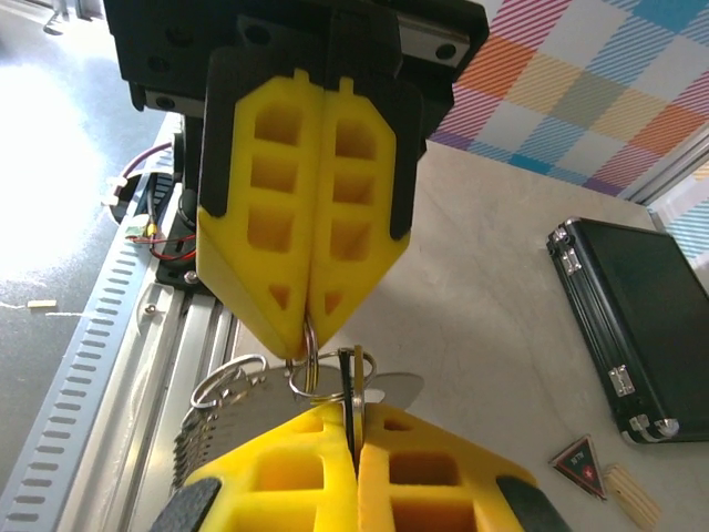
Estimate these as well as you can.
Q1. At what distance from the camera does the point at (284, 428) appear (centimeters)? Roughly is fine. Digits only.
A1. 8

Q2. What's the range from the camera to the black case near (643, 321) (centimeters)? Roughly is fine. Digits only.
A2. 53

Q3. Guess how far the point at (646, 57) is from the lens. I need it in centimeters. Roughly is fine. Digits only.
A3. 65

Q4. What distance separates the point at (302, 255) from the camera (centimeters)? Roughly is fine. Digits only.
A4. 10

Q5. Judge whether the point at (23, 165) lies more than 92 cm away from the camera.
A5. no

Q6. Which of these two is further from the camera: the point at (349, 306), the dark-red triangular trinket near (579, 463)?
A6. dark-red triangular trinket near (579, 463)

